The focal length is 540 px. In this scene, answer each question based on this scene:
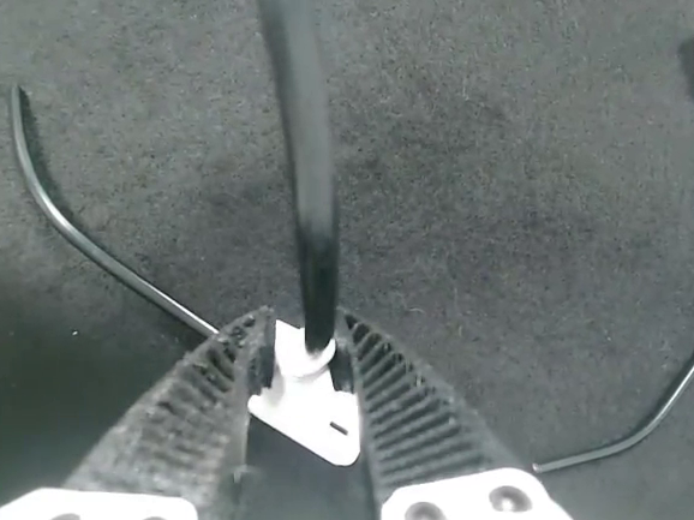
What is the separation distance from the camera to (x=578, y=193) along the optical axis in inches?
9.25

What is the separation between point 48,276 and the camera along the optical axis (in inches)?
7.48

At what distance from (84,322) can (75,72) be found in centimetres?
10.1

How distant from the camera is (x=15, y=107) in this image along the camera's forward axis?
0.671 feet

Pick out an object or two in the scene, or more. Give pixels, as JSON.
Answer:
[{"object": "white plug", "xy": [313, 412]}]

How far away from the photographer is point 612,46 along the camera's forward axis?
26.3 cm

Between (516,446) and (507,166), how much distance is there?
11.3cm

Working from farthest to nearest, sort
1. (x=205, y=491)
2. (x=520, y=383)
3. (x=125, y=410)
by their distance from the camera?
(x=520, y=383), (x=125, y=410), (x=205, y=491)

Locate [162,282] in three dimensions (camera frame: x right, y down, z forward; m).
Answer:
(-0.066, 0.008, 0.196)

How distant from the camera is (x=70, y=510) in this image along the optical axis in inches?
2.90

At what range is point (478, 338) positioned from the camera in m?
0.209

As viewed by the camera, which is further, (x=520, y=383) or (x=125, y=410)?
(x=520, y=383)

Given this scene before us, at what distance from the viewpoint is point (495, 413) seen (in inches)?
7.91

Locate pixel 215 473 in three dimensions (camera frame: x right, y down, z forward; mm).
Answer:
(-20, 33, 84)

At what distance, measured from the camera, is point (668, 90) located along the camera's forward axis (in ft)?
0.854

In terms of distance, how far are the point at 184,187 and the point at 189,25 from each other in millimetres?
75

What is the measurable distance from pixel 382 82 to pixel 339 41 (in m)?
0.027

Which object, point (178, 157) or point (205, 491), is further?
point (178, 157)
